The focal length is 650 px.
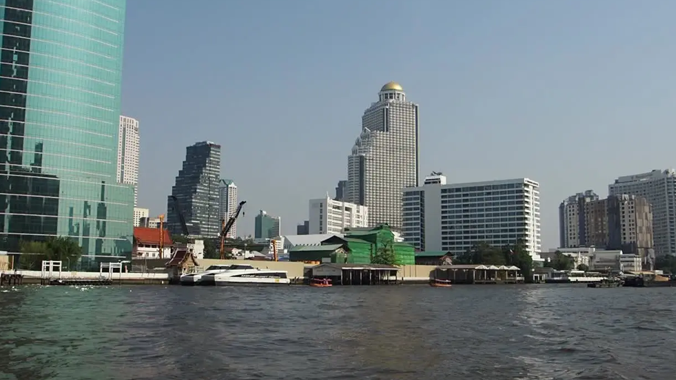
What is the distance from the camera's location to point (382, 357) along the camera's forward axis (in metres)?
32.9

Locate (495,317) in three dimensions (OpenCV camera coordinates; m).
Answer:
(14.76, 11.98, 61.15)

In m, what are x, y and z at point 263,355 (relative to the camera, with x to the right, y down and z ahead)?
(-3.84, 8.52, 33.49)

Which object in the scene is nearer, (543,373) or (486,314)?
(543,373)

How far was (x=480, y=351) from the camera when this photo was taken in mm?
36341

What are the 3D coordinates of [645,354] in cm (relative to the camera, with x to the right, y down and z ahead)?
(1735, 930, 3699)

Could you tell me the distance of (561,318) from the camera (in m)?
62.3

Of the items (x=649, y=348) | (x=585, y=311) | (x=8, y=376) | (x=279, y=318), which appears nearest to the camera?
(x=8, y=376)

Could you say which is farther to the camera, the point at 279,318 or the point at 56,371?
the point at 279,318

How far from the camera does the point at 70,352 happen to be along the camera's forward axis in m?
32.4

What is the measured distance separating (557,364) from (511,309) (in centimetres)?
4320

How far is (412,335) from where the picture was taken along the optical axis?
1715 inches

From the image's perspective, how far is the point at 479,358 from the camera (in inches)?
1331

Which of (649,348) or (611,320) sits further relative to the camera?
(611,320)

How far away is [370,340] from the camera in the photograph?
40193mm

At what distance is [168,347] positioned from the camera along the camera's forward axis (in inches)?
1393

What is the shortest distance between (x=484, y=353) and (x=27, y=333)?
87.7 feet

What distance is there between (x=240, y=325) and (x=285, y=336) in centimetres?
742

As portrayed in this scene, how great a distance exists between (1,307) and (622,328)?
5364cm

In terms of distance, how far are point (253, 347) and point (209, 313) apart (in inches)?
943

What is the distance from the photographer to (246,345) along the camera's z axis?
37004mm

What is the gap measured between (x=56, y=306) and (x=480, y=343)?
41.5m

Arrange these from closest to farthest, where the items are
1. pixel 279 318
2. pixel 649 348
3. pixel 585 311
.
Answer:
pixel 649 348 → pixel 279 318 → pixel 585 311
